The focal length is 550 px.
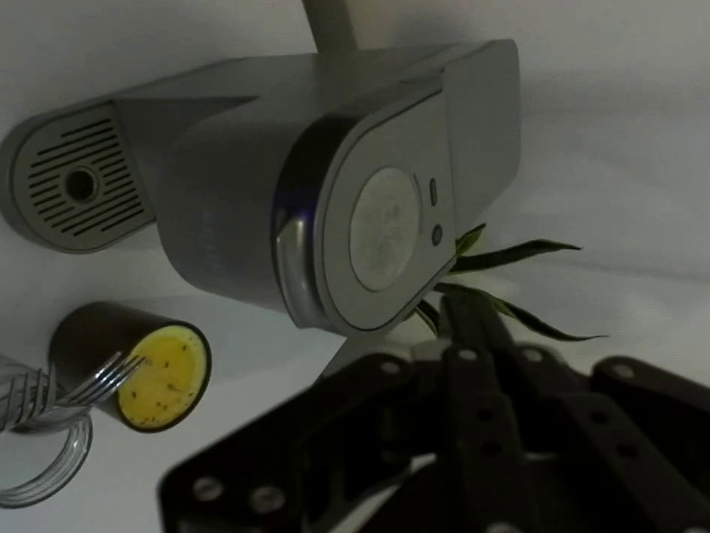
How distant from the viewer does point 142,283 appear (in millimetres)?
522

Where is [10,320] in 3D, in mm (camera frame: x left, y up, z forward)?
(266, -42, 436)

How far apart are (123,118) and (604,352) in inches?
32.27

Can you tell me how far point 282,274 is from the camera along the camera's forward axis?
0.817 feet

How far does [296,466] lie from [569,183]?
784 mm

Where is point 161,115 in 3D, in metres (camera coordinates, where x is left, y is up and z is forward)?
(0.143, 0.112, 0.415)

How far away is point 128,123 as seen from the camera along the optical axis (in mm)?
449

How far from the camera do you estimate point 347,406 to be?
0.105 meters

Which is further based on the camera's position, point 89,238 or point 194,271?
point 89,238

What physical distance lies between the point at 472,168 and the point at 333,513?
29.9 centimetres

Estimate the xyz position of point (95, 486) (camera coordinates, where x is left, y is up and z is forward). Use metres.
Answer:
(0.240, -0.204, 0.518)

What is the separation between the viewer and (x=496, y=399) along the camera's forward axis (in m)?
0.101

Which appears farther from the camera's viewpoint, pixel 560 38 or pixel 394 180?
pixel 560 38

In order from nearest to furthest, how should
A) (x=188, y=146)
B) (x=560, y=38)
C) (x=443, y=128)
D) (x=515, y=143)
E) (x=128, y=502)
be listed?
(x=188, y=146), (x=443, y=128), (x=515, y=143), (x=128, y=502), (x=560, y=38)

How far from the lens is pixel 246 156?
256 millimetres

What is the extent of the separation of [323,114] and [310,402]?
0.602 feet

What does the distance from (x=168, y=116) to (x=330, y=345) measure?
447 millimetres

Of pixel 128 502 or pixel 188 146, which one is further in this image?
pixel 128 502

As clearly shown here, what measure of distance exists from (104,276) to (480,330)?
43.1 cm

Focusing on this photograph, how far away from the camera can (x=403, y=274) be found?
309mm

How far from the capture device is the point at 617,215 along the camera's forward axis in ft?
2.547

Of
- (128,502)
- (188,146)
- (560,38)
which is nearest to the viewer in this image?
(188,146)

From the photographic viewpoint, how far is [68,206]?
436 mm
